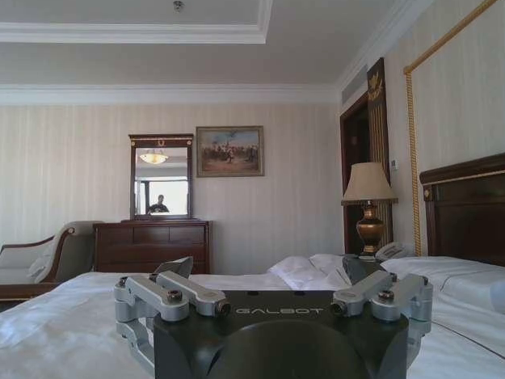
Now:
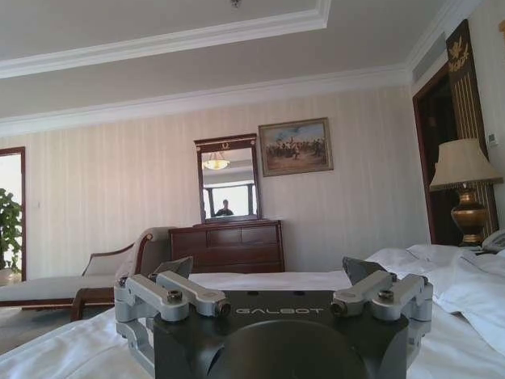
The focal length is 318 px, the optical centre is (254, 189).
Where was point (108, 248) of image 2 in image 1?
[23, 240]
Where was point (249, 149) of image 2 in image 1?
[184, 149]
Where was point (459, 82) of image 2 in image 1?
[374, 111]
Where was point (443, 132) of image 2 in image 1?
[364, 151]
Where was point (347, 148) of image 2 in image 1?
[279, 157]
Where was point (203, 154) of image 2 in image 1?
[137, 149]
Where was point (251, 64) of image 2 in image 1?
[192, 66]
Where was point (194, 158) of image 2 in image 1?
[127, 153]
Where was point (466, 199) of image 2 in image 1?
[369, 214]
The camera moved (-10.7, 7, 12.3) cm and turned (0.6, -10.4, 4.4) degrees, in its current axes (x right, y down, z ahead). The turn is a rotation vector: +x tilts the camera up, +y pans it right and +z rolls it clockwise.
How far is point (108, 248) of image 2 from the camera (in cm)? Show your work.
Match in image 1: (23, 240)
Lens distortion: small
Corrected for the turn = (23, 240) rotated by (-0.6, 10.4, -4.4) degrees = (105, 252)
Parallax in y = 252 - 248 = 4 px, too small to triangulate
Depth ≈ 384.3 cm
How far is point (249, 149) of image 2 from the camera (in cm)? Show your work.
Match in image 1: (184, 149)
Lens distortion: small
Corrected for the turn = (184, 149) rotated by (-0.6, 10.4, -4.4) degrees = (240, 156)
Parallax in x = 240 - 249 = -9 px, too small to triangulate
Depth ≈ 368.8 cm
